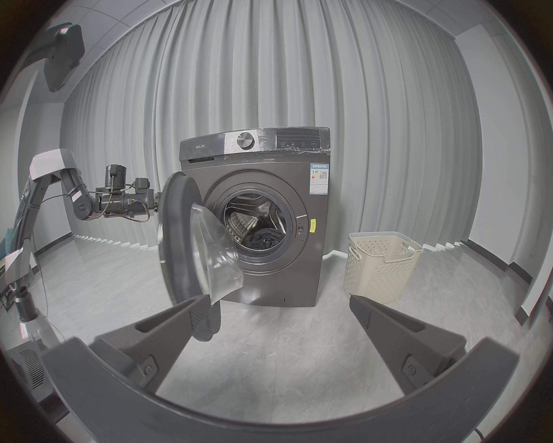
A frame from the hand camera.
* **pixel of the machine:** 259,213
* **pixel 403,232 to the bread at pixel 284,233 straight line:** Not visible.
* **pixel 264,302 distance from lens:** 725 mm.
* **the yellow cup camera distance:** Not in view.
* **the basket distance from viewpoint:** 578 mm.
